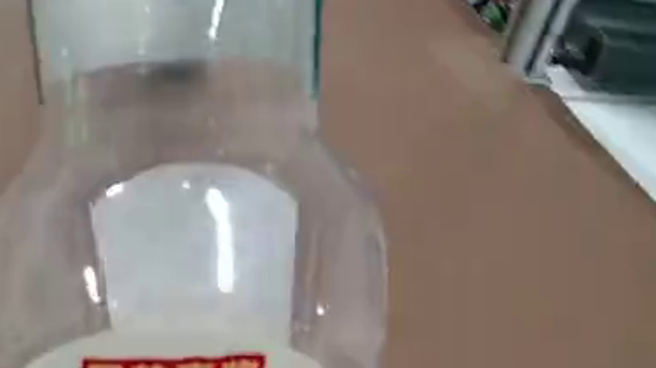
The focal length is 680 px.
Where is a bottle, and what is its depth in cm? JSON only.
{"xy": [182, 260], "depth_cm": 10.4}
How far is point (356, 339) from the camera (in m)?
0.111
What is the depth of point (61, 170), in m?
0.116
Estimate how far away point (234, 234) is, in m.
0.107
